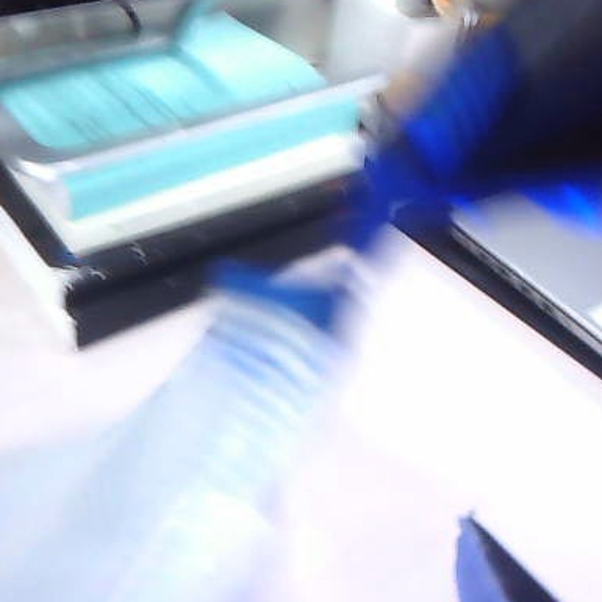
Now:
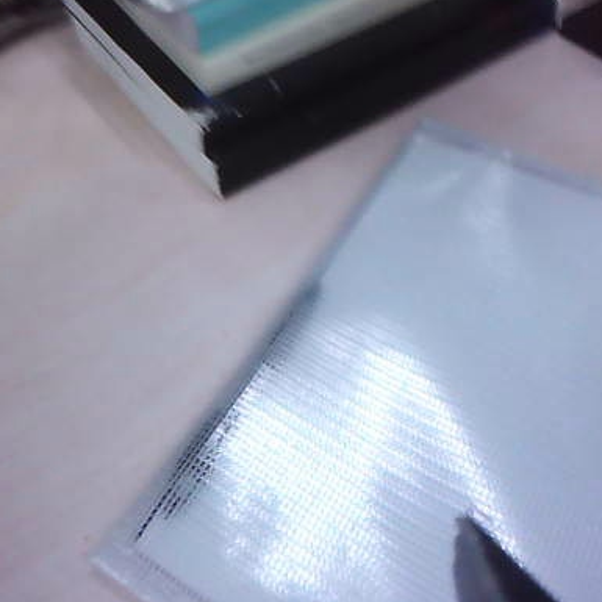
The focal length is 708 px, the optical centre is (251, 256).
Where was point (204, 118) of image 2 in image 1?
[69, 277]
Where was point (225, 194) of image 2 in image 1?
[81, 347]
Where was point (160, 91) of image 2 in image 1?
[31, 248]
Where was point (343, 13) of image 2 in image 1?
[208, 196]
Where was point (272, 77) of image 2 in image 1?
[138, 245]
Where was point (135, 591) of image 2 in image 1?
out of view
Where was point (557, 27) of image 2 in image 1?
[395, 224]
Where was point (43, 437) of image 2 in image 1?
out of view
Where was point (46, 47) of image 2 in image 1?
out of view
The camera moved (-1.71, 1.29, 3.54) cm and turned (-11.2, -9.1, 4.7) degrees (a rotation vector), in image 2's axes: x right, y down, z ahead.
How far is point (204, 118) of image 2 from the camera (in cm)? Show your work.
Same point in image 1: (69, 277)
Lens distortion: small
Corrected for the turn = (69, 277) rotated by (11.2, 9.1, -4.7) degrees = (181, 149)
Parallax in y = 149 - 118 = 31 px
Pixels from centre = 149 - 256 = -107 px
Depth = (focal length · move down - pixels from centre · move ahead) / parallax = (708 · 1.29 - (-107) · 3.54) / 31 = (913.32 - (-378.78)) / 31 = 1292.1 / 31 = 41.7 cm
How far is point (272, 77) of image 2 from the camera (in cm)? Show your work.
Same point in image 1: (138, 245)
Lens distortion: small
Corrected for the turn = (138, 245) rotated by (11.2, 9.1, -4.7) degrees = (244, 110)
Parallax in y = 110 - 77 = 33 px
Pixels from centre = 110 - 256 = -146 px
Depth = (focal length · move down - pixels from centre · move ahead) / parallax = (708 · 1.29 - (-146) · 3.54) / 33 = (913.32 - (-516.84)) / 33 = 1430.16 / 33 = 43.3 cm
